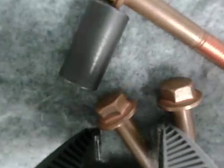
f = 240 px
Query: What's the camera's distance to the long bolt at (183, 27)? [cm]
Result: ~10.3 cm
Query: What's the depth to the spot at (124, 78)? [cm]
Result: ~11.3 cm
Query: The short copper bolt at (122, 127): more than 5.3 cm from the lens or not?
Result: Yes
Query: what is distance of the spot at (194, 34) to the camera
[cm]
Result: ~10.4 cm
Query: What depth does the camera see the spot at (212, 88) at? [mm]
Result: ~116 mm
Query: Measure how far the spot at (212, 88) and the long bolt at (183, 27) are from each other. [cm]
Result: ~3.5 cm
